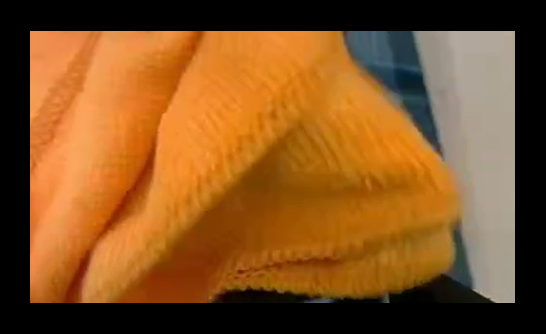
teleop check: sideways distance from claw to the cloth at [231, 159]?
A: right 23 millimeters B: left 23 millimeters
B
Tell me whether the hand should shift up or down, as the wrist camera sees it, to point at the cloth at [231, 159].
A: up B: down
A
